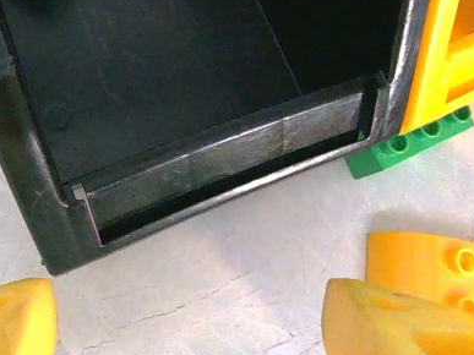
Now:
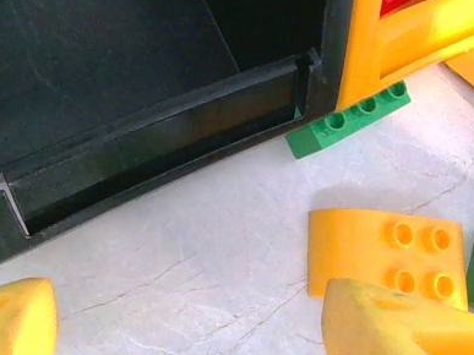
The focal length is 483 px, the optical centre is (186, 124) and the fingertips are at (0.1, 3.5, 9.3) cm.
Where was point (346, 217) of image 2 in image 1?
[405, 240]
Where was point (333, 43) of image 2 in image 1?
[402, 67]
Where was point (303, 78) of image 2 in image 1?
[369, 101]
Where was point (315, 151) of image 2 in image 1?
[374, 172]
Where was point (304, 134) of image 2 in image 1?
[365, 155]
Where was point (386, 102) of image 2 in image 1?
[449, 126]
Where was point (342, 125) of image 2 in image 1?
[404, 148]
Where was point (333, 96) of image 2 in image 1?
[399, 119]
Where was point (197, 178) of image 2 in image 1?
[258, 196]
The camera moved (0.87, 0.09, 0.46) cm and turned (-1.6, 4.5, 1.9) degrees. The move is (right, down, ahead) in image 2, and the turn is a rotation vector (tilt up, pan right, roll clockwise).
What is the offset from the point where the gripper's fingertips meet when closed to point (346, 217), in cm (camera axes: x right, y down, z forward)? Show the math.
Same point in image 1: (405, 240)
Lens distortion: small, but the parallax is too slight for a reliable depth
Depth by eye ~ 17.2 cm
Right of the camera = (x - centre x) * depth / focal length = (346 - 186) * 17.2 / 483 = 5.7 cm
Down from the camera = (y - centre y) * depth / focal length = (217 - 124) * 17.2 / 483 = 3.3 cm
Offset = (right, down, depth) - fingertips = (5.7, 3.3, 17.2) - (0.1, 3.5, 9.3) = (5.6, -0.2, 7.9) cm
Between the fingers? no
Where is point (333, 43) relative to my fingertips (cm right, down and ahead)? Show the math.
Same point in image 1: (402, 67)
Lens distortion: small
With the camera's turn undone = (402, 67) rotated by (1.6, -4.5, -1.9) degrees = (357, 49)
Shift in x = 357 - 333 = 24 px
Pixels from centre = 357 - 186 = 171 px
Depth = (focal length * move right - pixels from centre * move ahead) / shift = (483 * 0.87 - 171 * 0.46) / 24 = (420.21 - 78.66) / 24 = 341.55 / 24 = 14.2 cm
Right of the camera = (x - centre x) * depth / focal length = (333 - 186) * 14.2 / 483 = 4.3 cm
Down from the camera = (y - centre y) * depth / focal length = (43 - 124) * 14.2 / 483 = -2.4 cm
Offset = (right, down, depth) - fingertips = (4.3, -2.4, 14.2) - (0.1, 3.5, 9.3) = (4.2, -5.9, 4.9) cm
Between the fingers? no
